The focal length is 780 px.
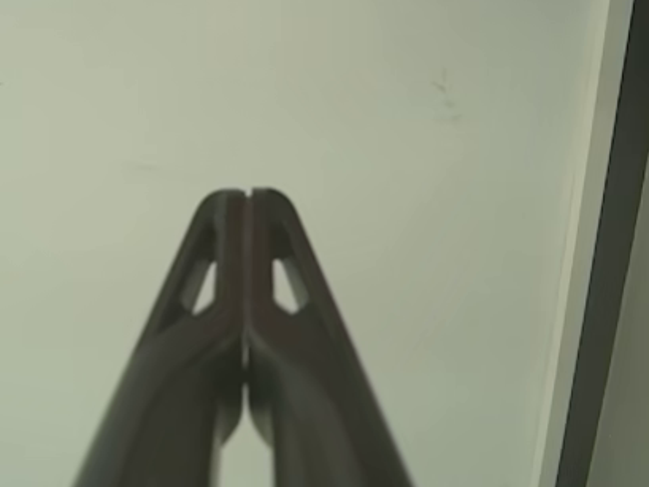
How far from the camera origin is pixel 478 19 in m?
0.652

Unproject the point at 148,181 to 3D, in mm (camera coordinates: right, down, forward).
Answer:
(-156, -55, 673)

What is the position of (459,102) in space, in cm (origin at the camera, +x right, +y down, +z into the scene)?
(12.0, -12.6, 68.5)

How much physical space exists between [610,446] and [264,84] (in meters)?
0.557

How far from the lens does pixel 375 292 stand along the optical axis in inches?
30.30

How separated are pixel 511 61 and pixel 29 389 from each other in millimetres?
556

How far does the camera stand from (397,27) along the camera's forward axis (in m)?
0.643

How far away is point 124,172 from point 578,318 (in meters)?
0.483

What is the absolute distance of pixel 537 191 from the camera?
74.4 centimetres

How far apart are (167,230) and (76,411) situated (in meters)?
0.227

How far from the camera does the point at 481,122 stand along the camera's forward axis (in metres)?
0.699

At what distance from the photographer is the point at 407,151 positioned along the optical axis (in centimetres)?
70.1

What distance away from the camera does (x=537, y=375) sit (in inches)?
33.76

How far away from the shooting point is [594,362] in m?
0.855

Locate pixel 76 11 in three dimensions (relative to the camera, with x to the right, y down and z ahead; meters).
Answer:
(-0.197, -0.185, 0.592)

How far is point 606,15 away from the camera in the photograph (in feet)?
2.163
